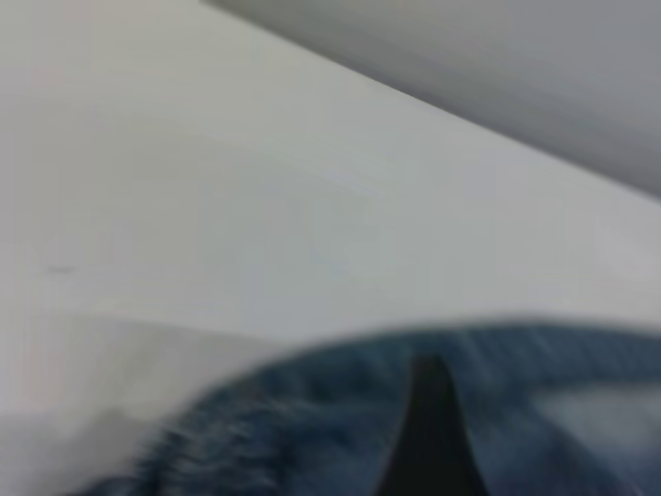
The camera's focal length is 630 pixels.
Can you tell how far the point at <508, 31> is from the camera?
Along the camera's viewing axis, the point at <508, 31> is 34.8 centimetres out.
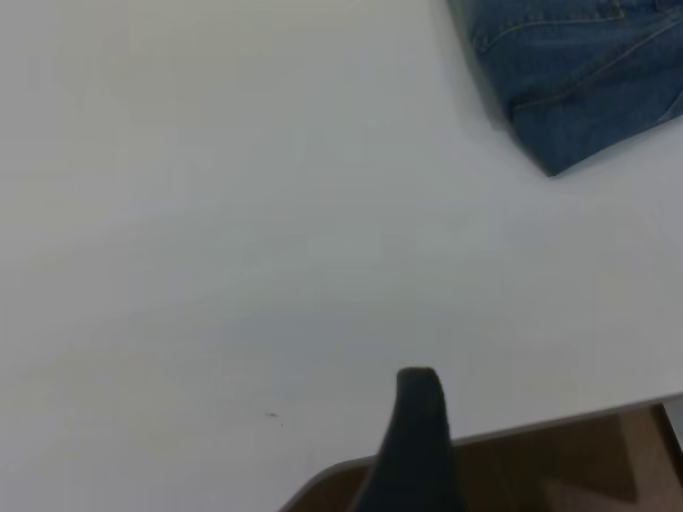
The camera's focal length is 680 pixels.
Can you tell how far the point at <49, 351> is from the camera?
Along the camera's viewing axis, the point at <49, 351> is 41.4 centimetres out.
